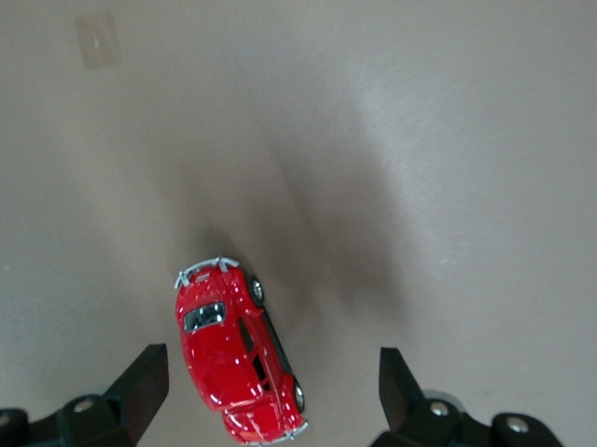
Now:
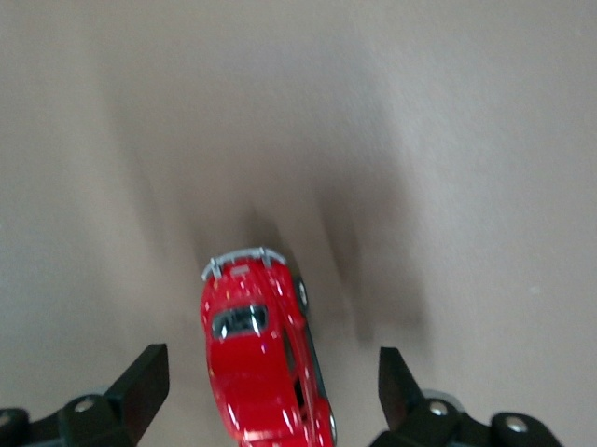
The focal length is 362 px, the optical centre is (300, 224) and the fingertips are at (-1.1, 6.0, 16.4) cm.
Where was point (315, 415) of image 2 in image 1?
[280, 386]
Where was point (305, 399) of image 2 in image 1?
[266, 373]
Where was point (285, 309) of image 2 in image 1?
[241, 303]
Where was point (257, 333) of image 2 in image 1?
[220, 324]
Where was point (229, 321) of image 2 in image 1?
[199, 318]
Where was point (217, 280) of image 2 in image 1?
[186, 287]
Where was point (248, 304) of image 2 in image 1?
[212, 303]
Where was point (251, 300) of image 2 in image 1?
[214, 299]
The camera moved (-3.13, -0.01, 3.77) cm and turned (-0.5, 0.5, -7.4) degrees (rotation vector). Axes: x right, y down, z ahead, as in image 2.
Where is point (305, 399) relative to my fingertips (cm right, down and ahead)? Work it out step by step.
Same point in image 1: (266, 373)
Lens distortion: small
With the camera's turn undone = (266, 373) rotated by (0.5, -0.5, 7.4) degrees = (244, 364)
Disparity in x = 244 - 305 = -61 px
Pixels from centre = 244 - 300 = -56 px
Depth = (focal length × move right - pixels from centre × move ahead) / disparity = (362 × (-3.13) - (-56) × 3.77) / (-61) = (-1133.06 - (-211.12)) / (-61) = -921.94 / (-61) = 15.1 cm
Right of the camera = (x - centre x) × depth / focal length = (305 - 300) × 15.1 / 362 = 0.2 cm
Down from the camera = (y - centre y) × depth / focal length = (399 - 224) × 15.1 / 362 = 7.3 cm
From the fingertips = (right, down, depth) - fingertips = (0.2, 7.3, 15.1) - (-1.1, 6.0, 16.4) = (1.3, 1.3, -1.3) cm
Would closing now pinch that exact spot? maybe
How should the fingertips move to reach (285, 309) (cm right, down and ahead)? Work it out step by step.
Same point in image 1: (241, 303)
Lens distortion: small
With the camera's turn undone = (241, 303) rotated by (0.5, -0.5, 7.4) degrees = (228, 291)
Disparity in x = 228 - 285 = -57 px
Pixels from centre = 228 - 300 = -72 px
Depth = (focal length × move right - pixels from centre × move ahead) / disparity = (362 × (-3.13) - (-72) × 3.77) / (-57) = (-1133.06 - (-271.44)) / (-57) = -861.62 / (-57) = 15.1 cm
Right of the camera = (x - centre x) × depth / focal length = (285 - 300) × 15.1 / 362 = -0.6 cm
Down from the camera = (y - centre y) × depth / focal length = (309 - 224) × 15.1 / 362 = 3.5 cm
From the fingertips = (right, down, depth) - fingertips = (-0.6, 3.5, 15.1) - (-1.1, 6.0, 16.4) = (0.5, -2.5, -1.3) cm
Would closing now pinch that exact spot? no
